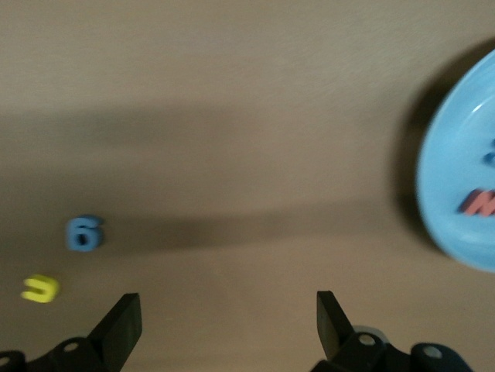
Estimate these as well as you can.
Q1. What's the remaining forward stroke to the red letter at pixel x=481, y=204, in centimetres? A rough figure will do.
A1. 9

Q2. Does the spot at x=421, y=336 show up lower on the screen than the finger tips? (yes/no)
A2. yes

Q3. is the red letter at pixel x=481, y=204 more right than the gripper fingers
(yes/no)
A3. yes

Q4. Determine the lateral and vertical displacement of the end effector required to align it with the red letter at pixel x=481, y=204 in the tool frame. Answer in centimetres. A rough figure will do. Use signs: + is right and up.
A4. (21, 3)

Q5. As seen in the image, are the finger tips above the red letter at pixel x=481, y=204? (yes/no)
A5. no

